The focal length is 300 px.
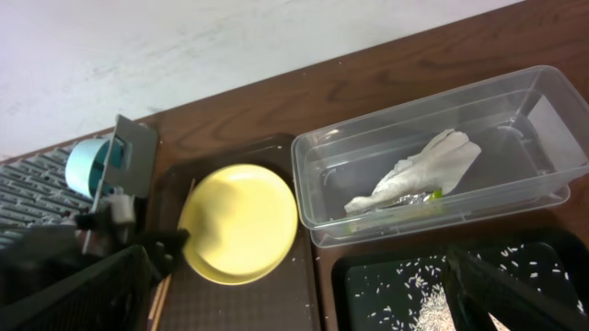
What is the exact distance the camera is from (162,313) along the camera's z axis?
47.2cm

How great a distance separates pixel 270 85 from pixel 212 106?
135mm

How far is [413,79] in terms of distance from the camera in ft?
1.645

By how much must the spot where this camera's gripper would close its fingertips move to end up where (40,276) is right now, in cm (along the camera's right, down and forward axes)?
(-21.9, 6.3, 16.4)

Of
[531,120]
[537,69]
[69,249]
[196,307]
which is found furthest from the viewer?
[196,307]

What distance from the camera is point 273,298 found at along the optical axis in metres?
0.422

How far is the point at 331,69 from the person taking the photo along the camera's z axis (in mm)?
570

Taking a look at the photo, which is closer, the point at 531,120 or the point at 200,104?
the point at 531,120

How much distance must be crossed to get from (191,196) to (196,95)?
0.791ft

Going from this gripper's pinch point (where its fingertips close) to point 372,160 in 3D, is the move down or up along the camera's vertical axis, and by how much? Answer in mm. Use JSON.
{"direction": "up", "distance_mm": 40}

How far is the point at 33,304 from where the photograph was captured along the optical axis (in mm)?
59

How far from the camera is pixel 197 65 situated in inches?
22.73

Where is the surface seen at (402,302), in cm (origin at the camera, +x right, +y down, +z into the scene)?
(13.7, 17.1, 36.8)

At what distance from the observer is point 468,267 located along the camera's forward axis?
82 millimetres

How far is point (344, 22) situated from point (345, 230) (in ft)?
1.157

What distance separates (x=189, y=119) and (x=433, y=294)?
55.1 centimetres

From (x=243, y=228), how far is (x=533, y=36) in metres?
0.547

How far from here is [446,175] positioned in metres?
0.394

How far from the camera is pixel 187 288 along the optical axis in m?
0.476

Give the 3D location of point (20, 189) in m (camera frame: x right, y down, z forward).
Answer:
(-0.601, 0.057, 0.656)

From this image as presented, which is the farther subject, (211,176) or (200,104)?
(200,104)

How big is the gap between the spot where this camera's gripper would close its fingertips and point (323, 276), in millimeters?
344

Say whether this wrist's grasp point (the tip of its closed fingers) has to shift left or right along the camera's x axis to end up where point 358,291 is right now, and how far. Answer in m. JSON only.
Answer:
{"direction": "right", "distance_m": 0.088}

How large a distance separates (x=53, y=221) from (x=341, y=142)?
63.0 cm

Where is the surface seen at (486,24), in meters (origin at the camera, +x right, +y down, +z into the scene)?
(0.328, -0.236, 0.498)

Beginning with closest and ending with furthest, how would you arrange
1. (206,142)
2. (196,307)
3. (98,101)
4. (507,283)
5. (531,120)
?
(507,283), (531,120), (196,307), (206,142), (98,101)

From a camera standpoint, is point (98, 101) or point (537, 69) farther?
point (98, 101)
